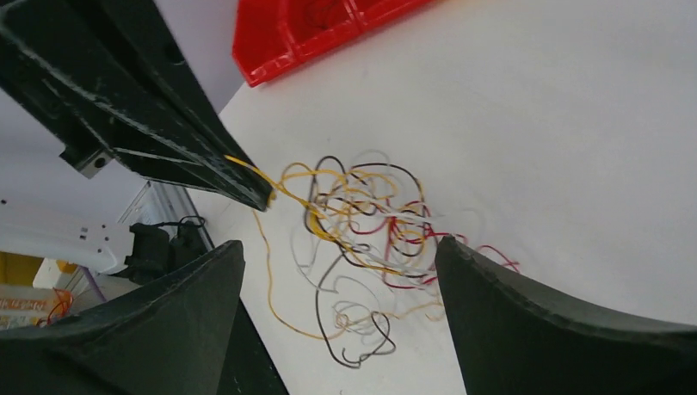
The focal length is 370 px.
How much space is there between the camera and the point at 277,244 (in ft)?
1.880

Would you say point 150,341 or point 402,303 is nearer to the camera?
point 150,341

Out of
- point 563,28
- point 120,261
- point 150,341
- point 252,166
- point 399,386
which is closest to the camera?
point 150,341

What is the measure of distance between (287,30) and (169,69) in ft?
1.723

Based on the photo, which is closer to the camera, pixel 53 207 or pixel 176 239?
pixel 176 239

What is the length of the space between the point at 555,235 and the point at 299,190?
0.359m

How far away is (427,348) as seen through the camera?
1.338 feet

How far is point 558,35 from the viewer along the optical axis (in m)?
0.444

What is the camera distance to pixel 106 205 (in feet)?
2.760

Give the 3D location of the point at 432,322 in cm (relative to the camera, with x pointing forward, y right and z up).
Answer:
(41.4, 9.3, -13.9)

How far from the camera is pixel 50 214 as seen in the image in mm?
461

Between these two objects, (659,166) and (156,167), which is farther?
(659,166)

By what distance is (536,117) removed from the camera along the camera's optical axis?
42.6 cm

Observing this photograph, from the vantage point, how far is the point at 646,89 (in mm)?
377

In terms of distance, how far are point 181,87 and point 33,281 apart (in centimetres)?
105.1

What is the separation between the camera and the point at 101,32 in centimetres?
14.2

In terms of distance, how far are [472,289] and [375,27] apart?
0.583 meters

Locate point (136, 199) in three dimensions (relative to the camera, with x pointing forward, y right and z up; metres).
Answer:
(0.851, -0.493, -0.004)

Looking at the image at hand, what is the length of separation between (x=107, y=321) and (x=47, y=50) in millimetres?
111

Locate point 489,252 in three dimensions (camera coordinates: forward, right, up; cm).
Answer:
(40.6, 15.3, -6.0)

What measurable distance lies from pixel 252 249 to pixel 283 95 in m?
0.286

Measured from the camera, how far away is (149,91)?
0.156 meters

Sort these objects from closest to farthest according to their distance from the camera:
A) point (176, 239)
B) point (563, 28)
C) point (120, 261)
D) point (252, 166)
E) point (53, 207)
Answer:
1. point (252, 166)
2. point (563, 28)
3. point (120, 261)
4. point (176, 239)
5. point (53, 207)
